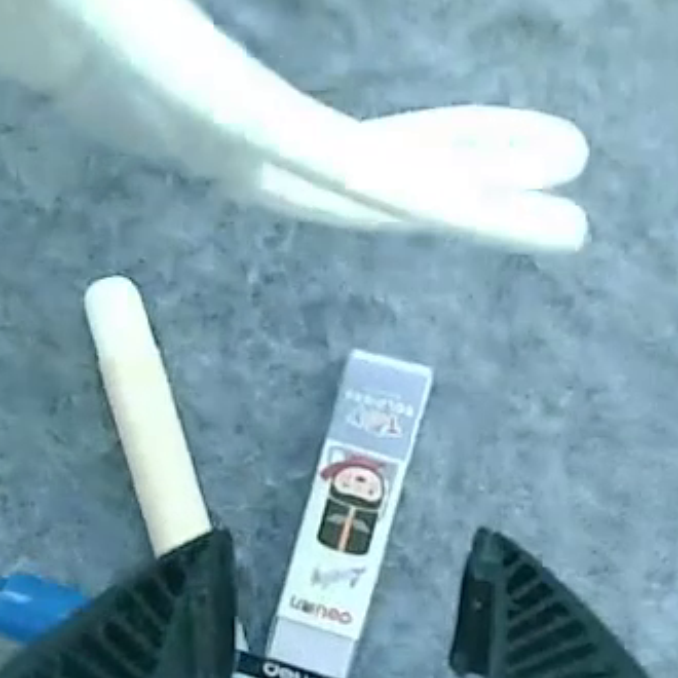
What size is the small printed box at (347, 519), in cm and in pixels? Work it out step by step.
Real size ≈ 5.9 cm
Endpoints: (306, 668), (392, 357)
Size in pixels = √((392 − 306)² + (668 − 357)²) = 323 px
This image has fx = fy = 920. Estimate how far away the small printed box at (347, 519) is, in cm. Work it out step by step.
Depth = focal length × real size / size in pixels = 920 × 5.9 / 323 = 16.8 cm
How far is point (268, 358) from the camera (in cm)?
18.6
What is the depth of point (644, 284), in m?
0.180
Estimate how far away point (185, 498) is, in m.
0.181
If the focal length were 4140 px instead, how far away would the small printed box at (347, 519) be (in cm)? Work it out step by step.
Depth = focal length × real size / size in pixels = 4140 × 5.9 / 323 = 75.6 cm
